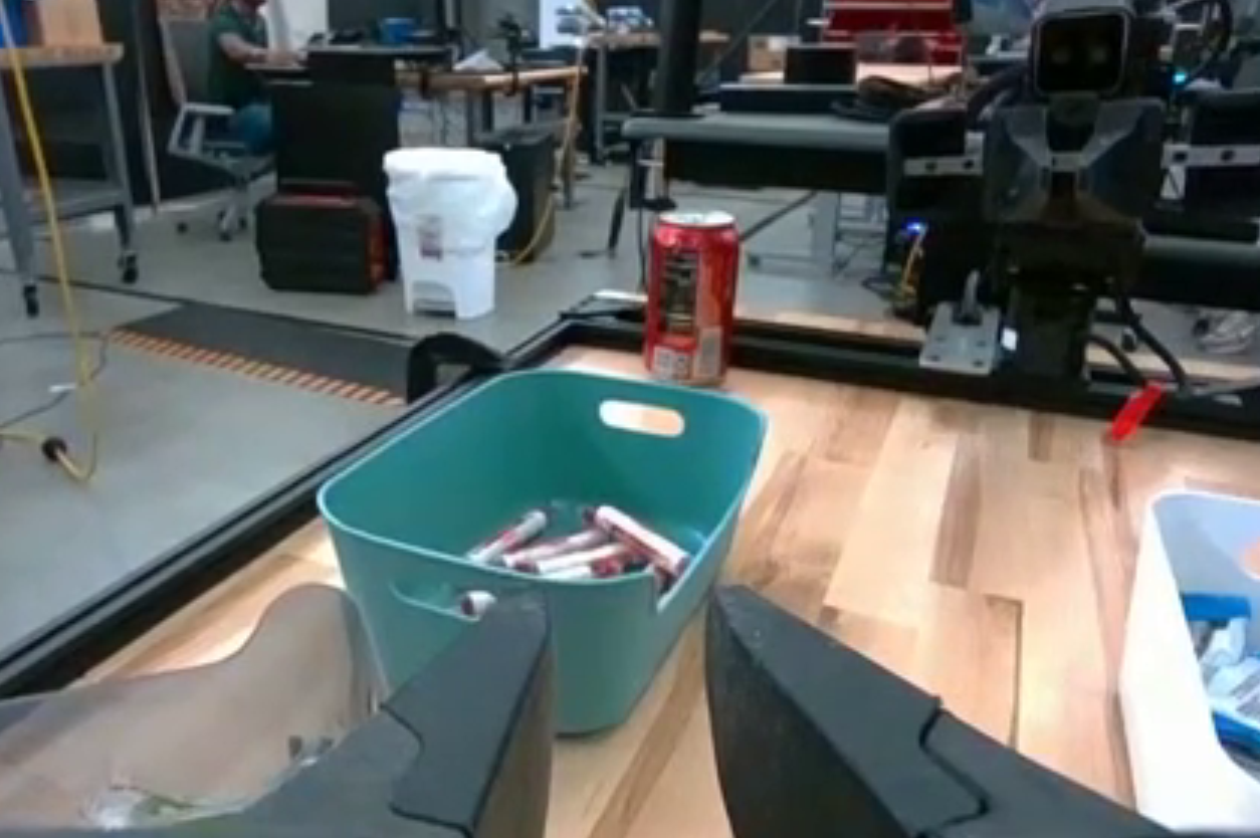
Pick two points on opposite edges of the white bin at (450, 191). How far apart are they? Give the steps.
Physical span ≈ 46.5 cm
Edges: (398, 239), (511, 222)
Apparent span = √((511 − 398)² + (239 − 222)²) = 114 px
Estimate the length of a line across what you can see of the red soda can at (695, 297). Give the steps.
Physical span ≈ 6.4 cm
Edges: (646, 293), (733, 301)
Apparent span = √((733 − 646)² + (301 − 293)²) = 87 px
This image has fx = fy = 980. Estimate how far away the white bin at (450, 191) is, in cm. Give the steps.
Depth = focal length × physical span / apparent span = 980 × 46.5 / 114 = 399.7 cm
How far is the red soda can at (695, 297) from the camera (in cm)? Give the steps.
Depth = focal length × physical span / apparent span = 980 × 6.4 / 87 = 72.1 cm
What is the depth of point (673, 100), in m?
1.16
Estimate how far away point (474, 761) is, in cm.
6.6
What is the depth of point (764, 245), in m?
4.98
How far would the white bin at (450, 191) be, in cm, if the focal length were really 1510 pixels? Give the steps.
Depth = focal length × physical span / apparent span = 1510 × 46.5 / 114 = 615.9 cm
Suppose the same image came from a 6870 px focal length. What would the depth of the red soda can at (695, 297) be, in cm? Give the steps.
Depth = focal length × physical span / apparent span = 6870 × 6.4 / 87 = 505.4 cm
